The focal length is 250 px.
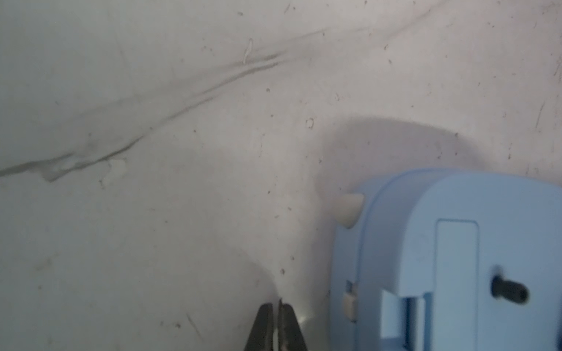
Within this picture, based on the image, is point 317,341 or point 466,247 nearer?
point 466,247

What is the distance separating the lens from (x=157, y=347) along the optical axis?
88 millimetres

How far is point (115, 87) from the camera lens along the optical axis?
0.288 feet

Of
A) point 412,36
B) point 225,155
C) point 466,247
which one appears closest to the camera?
point 466,247

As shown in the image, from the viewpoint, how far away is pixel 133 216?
8.7cm

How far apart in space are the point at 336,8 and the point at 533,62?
0.126m

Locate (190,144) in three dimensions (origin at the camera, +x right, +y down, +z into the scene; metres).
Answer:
(-0.034, -0.011, 0.093)

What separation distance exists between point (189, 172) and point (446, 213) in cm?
8.7

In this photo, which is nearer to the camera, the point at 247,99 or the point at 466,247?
the point at 466,247

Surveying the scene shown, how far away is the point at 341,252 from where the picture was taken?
0.320 ft

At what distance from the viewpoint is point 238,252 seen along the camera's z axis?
0.317 feet

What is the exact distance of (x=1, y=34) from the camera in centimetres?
8.0

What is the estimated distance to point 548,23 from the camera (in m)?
0.150

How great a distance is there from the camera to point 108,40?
3.46 inches

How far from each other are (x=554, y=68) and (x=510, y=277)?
0.144 metres

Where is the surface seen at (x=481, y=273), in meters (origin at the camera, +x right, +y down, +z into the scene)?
(0.063, 0.029, 0.078)

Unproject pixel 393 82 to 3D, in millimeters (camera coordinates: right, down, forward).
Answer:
(53, -41, 118)

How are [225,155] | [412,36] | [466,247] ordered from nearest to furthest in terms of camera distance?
[466,247]
[225,155]
[412,36]

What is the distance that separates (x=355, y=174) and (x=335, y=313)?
0.055 meters

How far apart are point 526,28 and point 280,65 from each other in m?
0.152

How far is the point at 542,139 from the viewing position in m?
0.144

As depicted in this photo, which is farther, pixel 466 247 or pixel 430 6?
pixel 430 6

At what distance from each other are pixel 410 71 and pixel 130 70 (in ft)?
0.399
